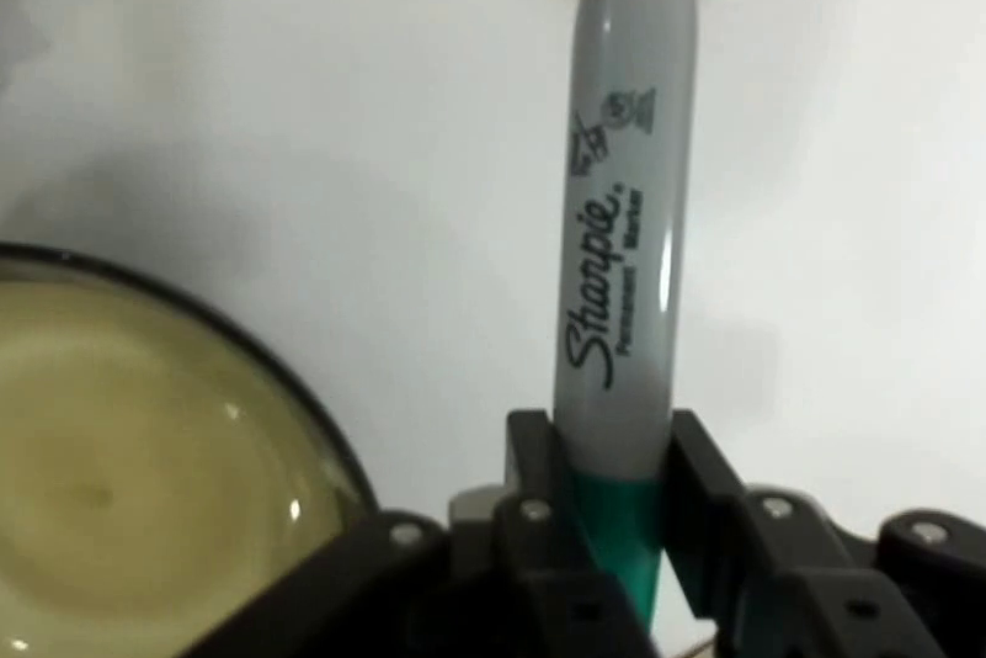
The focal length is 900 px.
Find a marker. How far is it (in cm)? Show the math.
Position in the image: (633, 52)
Edge pixels: (563, 266), (677, 273)
Apparent size = √((677 − 563)² + (273 − 266)²) = 114 px
True size ≈ 1.9 cm
Distance = focal length × true size / apparent size = 900 × 1.9 / 114 = 15.0 cm
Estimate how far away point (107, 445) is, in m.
0.290
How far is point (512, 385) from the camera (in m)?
0.298
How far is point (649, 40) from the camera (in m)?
0.139
